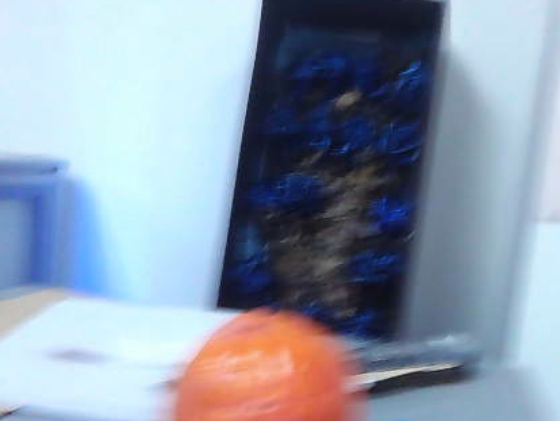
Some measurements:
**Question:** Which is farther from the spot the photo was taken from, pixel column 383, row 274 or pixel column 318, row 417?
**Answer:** Pixel column 383, row 274, by depth.

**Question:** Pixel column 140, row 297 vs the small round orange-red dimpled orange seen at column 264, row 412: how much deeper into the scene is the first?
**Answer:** My estimate is 26.3 in.

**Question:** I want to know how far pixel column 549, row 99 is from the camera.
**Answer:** Roughly 21.9 in from the viewpoint.

